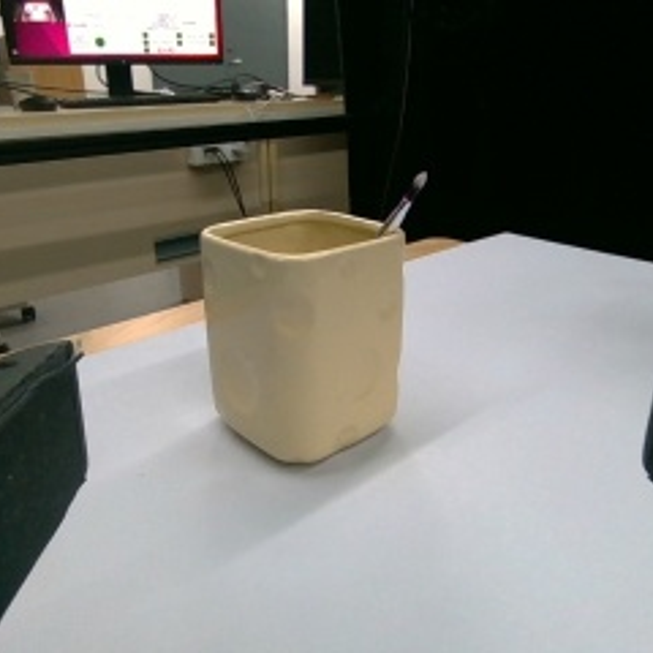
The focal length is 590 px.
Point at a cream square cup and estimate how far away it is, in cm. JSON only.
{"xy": [300, 268], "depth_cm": 24.7}
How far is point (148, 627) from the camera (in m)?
0.208
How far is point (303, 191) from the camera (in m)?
1.754
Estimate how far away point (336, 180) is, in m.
1.815
